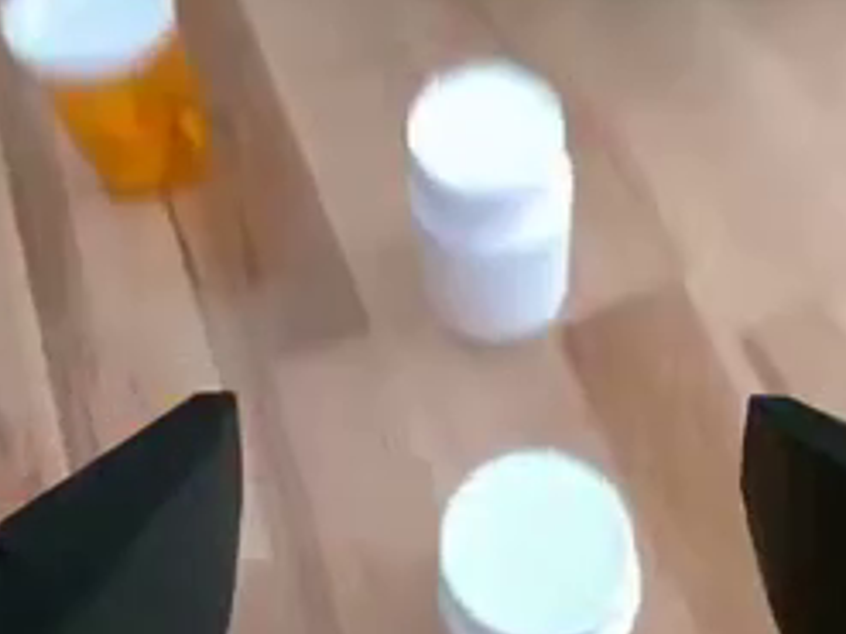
**Question:** To swap the round white cap located at (90,1) and the bottle located at (488,121), which way should someone at the camera slide the bottle located at (488,121), left or right? Return JSON.
**Answer:** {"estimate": "left"}

**Question:** Which side of the bottle located at (488,121) is the midpoint between the round white cap located at (90,1) and the bottle located at (488,121), left or right? Return JSON.
**Answer:** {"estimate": "left"}

